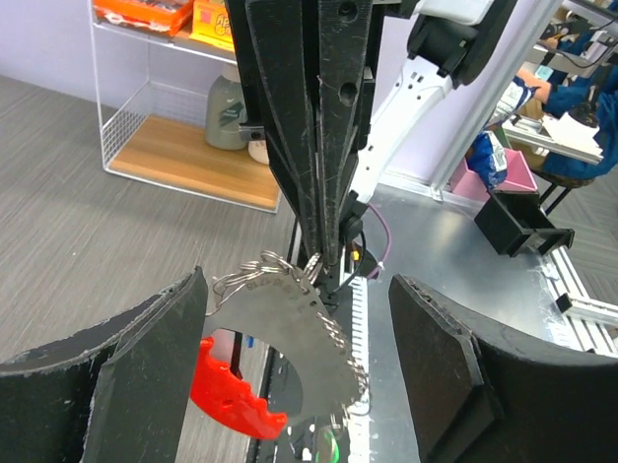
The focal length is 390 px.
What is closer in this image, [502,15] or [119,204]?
[502,15]

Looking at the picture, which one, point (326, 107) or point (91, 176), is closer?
point (326, 107)

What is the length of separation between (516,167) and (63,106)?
3.323 feet

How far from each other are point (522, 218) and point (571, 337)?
0.968ft

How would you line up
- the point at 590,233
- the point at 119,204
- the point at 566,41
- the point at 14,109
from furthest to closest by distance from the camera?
the point at 590,233 > the point at 566,41 > the point at 14,109 > the point at 119,204

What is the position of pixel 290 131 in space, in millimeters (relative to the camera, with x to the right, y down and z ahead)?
(-8, -45, 175)

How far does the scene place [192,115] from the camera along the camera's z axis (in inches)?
30.97

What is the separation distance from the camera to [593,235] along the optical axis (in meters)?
2.722

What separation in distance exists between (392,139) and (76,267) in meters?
0.454

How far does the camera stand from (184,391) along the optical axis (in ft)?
0.394

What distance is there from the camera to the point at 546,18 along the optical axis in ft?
2.144

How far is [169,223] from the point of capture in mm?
608

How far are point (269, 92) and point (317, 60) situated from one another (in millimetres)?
25

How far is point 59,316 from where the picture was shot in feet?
1.509

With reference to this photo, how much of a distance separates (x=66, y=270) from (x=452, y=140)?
0.756 m

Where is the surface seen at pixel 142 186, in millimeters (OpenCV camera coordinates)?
(-280, -75, 647)

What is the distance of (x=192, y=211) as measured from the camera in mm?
638

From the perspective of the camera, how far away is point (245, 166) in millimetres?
739

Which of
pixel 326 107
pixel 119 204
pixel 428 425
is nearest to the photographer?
pixel 428 425

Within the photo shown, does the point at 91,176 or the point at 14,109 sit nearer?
the point at 91,176

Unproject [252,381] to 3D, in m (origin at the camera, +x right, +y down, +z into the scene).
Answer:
(-0.069, 0.183, 0.469)

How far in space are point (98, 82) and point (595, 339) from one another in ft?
3.042

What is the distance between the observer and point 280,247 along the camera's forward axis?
0.634m
